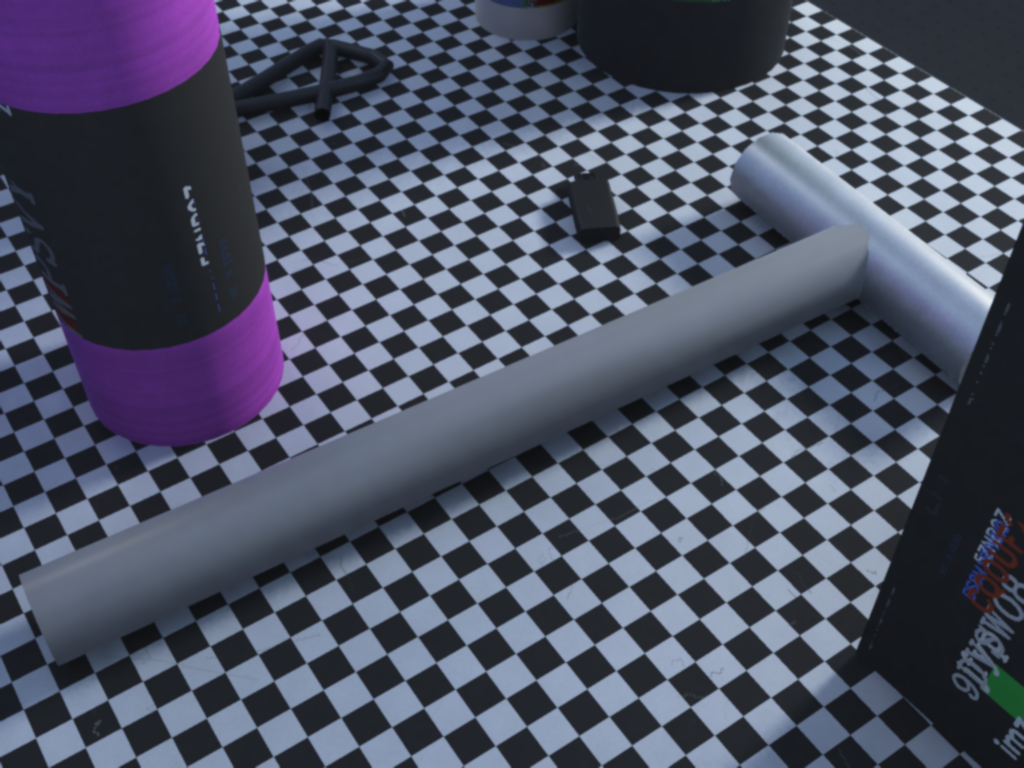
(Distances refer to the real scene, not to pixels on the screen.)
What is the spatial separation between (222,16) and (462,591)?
31.8cm

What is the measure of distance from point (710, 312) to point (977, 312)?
7.9 centimetres

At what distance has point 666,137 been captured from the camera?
1.519 ft

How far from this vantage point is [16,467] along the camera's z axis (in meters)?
0.350

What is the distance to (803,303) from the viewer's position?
1.222 ft

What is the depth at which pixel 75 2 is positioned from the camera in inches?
10.04

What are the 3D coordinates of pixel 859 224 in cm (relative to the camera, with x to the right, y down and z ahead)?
(11.1, -5.1, 38.6)

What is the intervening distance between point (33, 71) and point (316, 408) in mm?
135

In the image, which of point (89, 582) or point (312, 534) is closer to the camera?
point (89, 582)

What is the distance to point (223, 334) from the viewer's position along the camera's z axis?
33.4 cm

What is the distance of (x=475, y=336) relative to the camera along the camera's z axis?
0.388 meters

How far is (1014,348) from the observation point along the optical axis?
8.67 inches

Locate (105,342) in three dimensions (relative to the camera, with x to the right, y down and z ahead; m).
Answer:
(-0.110, -0.011, 0.326)

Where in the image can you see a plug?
(593, 209)

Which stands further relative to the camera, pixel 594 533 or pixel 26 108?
pixel 594 533

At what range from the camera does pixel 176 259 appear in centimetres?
30.9

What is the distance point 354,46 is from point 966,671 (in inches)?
13.60

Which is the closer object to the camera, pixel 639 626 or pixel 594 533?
pixel 639 626
